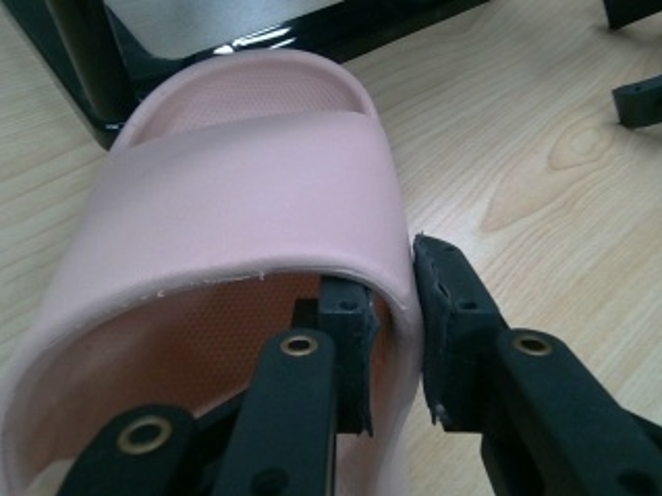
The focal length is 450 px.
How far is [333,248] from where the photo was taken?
0.082 m

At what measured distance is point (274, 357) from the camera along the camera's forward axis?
2.63 inches

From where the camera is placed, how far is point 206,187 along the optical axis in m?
0.096

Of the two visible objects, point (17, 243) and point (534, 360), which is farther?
point (17, 243)

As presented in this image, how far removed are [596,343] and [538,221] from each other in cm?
5.6

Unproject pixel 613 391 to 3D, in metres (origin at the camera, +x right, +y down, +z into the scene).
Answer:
(0.102, 0.052, 0.159)

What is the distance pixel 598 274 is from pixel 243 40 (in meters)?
0.198

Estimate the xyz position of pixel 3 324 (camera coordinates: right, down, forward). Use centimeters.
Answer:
(-10.6, 2.5, 14.7)

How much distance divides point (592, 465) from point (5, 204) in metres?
0.197

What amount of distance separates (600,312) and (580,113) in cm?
11.8

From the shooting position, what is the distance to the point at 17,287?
0.154m

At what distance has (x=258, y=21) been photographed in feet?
0.779

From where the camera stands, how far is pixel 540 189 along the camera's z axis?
204 millimetres

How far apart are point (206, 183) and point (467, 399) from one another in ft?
0.220

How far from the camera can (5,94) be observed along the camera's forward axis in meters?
0.196

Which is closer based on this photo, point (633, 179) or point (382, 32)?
point (633, 179)

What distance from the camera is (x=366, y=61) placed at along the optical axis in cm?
23.6

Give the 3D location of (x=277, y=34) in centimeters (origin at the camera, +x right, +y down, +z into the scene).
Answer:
(-2.7, -10.8, 22.8)

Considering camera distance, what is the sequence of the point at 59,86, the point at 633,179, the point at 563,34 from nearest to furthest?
the point at 59,86, the point at 633,179, the point at 563,34

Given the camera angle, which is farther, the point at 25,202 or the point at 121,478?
the point at 25,202

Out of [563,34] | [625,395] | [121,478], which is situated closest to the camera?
[121,478]

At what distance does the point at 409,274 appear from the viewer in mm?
91

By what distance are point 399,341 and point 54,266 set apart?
5.20 inches
